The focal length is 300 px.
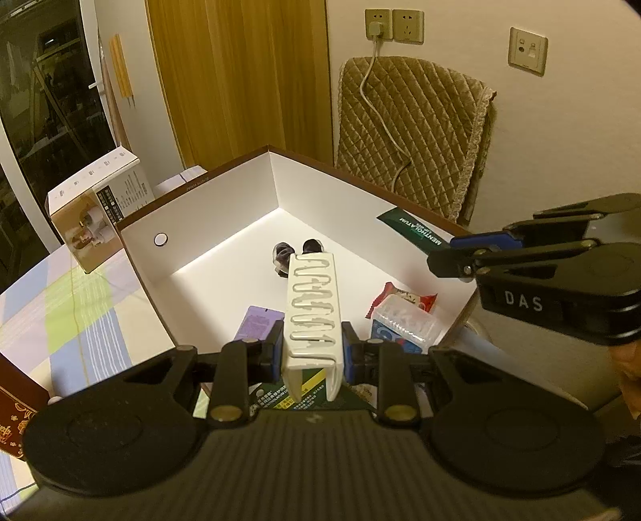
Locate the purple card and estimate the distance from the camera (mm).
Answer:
[258, 323], 327 mm

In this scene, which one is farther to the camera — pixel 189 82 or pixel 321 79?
pixel 321 79

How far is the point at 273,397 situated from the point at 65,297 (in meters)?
0.417

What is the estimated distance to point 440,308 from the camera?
320 mm

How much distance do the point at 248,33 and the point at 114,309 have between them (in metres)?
0.661

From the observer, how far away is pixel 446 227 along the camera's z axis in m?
0.268

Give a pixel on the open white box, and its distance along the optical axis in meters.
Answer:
(208, 225), 0.411 meters

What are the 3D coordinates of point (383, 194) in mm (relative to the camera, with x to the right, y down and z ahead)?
(75, -65, 314)

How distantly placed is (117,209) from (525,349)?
44.67 inches

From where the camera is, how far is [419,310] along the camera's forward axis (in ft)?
0.762

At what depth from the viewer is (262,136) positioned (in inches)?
29.99

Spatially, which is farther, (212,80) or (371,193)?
(212,80)

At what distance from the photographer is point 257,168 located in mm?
425

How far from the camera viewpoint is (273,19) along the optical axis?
1.895ft

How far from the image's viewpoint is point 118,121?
102.8cm

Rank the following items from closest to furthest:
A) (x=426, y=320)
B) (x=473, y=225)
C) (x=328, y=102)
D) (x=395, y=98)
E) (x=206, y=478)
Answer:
(x=206, y=478), (x=426, y=320), (x=395, y=98), (x=473, y=225), (x=328, y=102)

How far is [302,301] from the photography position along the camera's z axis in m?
0.154

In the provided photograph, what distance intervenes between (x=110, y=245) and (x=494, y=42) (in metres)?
0.863

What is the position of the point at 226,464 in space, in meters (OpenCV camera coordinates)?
(-0.016, 0.039, 0.044)
